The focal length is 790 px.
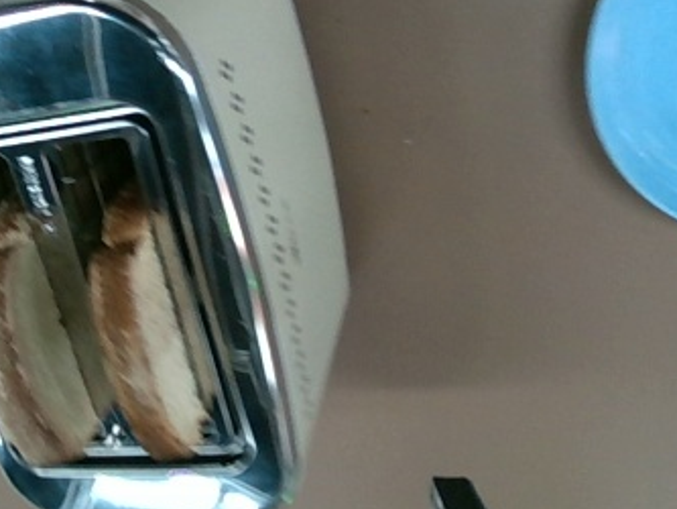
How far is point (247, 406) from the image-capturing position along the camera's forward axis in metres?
0.333

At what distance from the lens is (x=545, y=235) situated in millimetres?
469

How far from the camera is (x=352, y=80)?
17.37 inches

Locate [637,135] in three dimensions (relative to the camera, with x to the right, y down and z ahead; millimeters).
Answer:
(153, -62, 420)

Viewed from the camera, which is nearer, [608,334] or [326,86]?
[326,86]

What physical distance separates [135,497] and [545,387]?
27.3 cm

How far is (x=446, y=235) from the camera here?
1.568 ft

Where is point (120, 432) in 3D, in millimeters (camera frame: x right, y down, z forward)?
(-97, 79, 348)

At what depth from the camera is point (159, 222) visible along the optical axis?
292 mm

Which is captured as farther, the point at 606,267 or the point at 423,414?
the point at 423,414

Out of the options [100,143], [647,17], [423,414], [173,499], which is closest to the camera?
[100,143]

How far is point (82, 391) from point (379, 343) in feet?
0.776

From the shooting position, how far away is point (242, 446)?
343 mm

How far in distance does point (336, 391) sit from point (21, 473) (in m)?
0.230

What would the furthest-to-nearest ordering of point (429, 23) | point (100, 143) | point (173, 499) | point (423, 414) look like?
point (423, 414), point (429, 23), point (173, 499), point (100, 143)

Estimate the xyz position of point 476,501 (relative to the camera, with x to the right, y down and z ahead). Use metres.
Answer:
(0.024, 0.043, 0.144)

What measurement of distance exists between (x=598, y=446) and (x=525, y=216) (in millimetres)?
170

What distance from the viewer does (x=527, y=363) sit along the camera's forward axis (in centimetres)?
51.2

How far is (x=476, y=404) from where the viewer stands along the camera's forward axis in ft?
1.744

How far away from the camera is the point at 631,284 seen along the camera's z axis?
476mm

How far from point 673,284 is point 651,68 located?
0.434 feet

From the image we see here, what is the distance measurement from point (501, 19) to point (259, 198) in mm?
186

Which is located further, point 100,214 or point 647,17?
point 647,17
